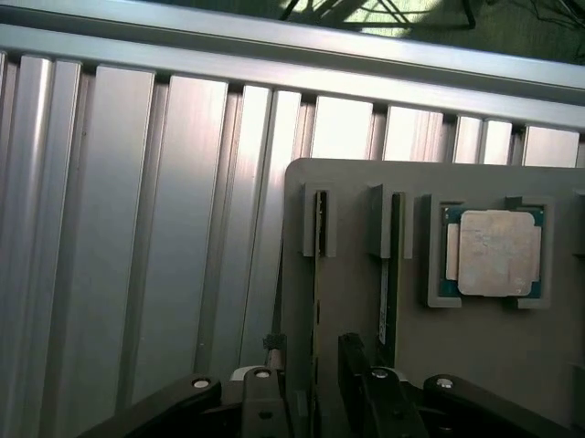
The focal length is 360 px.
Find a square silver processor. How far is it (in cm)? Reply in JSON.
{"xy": [494, 244], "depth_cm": 18.0}
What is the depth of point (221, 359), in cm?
19.5
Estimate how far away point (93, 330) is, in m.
0.193
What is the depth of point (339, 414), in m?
0.190
